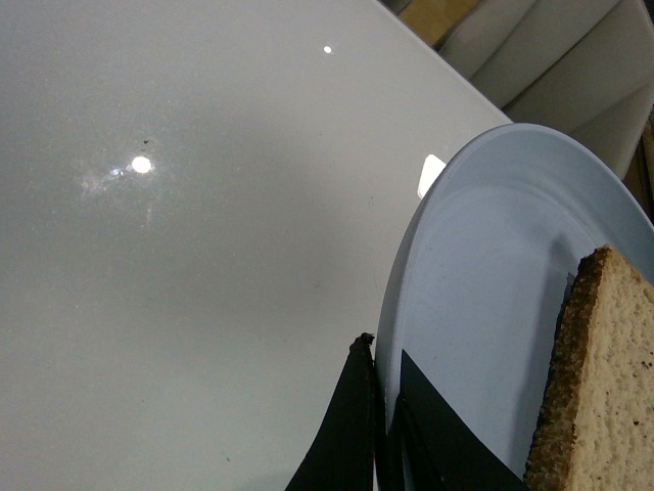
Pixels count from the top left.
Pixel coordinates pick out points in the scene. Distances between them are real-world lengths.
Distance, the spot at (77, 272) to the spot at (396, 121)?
That's roughly 39 cm.
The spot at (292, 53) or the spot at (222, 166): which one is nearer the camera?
The closer one is the spot at (222, 166).
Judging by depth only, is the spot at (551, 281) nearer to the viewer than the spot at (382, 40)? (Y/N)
Y
